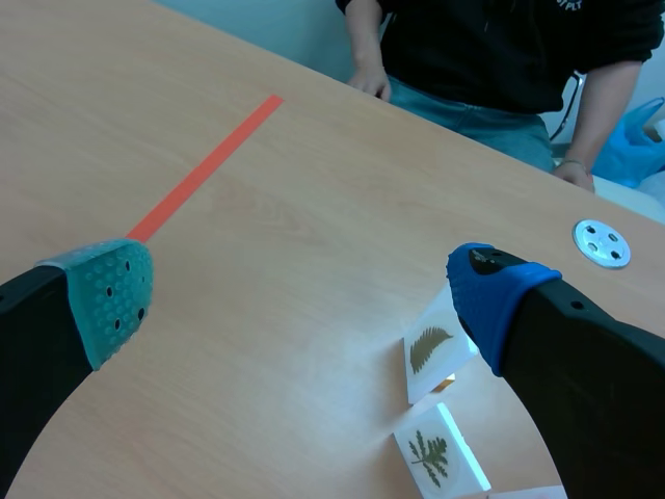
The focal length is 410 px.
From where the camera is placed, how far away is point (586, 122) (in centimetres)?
78.2

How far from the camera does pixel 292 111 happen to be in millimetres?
551

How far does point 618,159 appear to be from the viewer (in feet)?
5.138

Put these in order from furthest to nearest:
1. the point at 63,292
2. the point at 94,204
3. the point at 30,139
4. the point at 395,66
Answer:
the point at 395,66 > the point at 30,139 > the point at 94,204 > the point at 63,292

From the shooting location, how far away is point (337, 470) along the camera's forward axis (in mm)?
314

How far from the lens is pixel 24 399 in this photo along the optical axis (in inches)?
3.11

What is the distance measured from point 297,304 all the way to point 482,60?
2.116ft

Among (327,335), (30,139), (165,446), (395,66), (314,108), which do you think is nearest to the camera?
(165,446)

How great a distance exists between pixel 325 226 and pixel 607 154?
5.225 ft

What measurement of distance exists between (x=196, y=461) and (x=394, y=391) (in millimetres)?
168

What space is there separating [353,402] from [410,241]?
0.633ft

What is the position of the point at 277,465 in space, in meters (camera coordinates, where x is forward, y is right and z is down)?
(0.307, -0.047, 0.166)

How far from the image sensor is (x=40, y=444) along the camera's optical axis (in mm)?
286

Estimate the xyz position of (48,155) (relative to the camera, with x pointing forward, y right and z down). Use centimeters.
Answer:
(43.1, -31.2, -9.9)

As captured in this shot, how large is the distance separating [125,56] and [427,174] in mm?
441

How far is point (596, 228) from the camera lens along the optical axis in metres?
0.537

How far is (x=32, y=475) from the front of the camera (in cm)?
27.5

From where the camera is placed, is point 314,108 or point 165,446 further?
point 314,108

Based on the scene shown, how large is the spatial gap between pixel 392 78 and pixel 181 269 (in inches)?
26.49

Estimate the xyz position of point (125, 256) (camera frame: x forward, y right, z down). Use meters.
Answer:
(0.106, -0.056, 0.002)

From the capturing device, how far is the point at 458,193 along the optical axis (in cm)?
52.3

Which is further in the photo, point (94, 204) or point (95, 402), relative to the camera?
point (94, 204)
